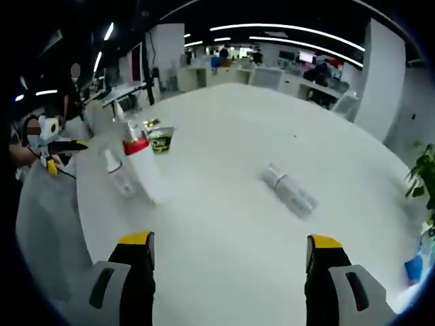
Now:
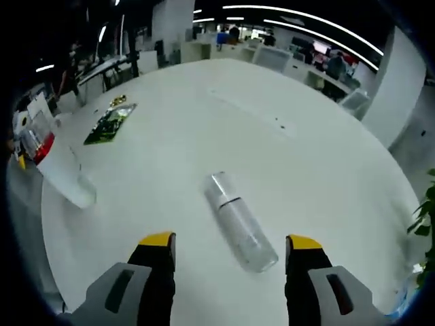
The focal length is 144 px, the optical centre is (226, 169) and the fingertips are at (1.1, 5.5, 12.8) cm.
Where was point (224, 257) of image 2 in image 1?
[285, 212]
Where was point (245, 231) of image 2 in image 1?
[295, 191]
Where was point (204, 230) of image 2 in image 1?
[269, 200]
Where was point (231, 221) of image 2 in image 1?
[286, 188]
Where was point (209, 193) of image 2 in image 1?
[267, 179]
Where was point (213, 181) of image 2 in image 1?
[269, 170]
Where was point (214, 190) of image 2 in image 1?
[270, 175]
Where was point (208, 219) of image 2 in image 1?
[269, 194]
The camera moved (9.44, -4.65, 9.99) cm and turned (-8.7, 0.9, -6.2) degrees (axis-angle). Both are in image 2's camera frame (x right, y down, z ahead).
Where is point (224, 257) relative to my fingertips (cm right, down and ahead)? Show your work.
In image 1: (285, 212)
Lens distortion: too large to triangulate
Estimated depth ≈ 13.9 cm
Right of the camera ≈ -0.2 cm
Down from the camera ≈ 9.9 cm
From the fingertips = (right, down, depth) - fingertips = (-0.2, 9.9, 13.9) - (1.1, 5.5, 12.8) = (-1.3, 4.4, 1.1) cm
Between the fingers? no
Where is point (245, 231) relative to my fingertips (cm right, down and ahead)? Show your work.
In image 1: (295, 191)
Lens distortion: small
Corrected for the turn = (295, 191) rotated by (8.7, -0.9, 6.2) degrees = (290, 176)
Shift in y = 176 - 231 = -55 px
Pixels from centre = 176 - 169 = 7 px
Depth = (focal length * move down - pixels from centre * move ahead) / shift = (144 * (-4.65) - 7 * 9.99) / (-55) = (-669.6 - 69.93) / (-55) = -739.53 / (-55) = 13.4 cm
Right of the camera ≈ 2.0 cm
Down from the camera ≈ 6.4 cm
From the fingertips = (right, down, depth) - fingertips = (2.0, 6.4, 13.4) - (1.1, 5.5, 12.8) = (0.9, 0.9, 0.6) cm
Between the fingers? maybe
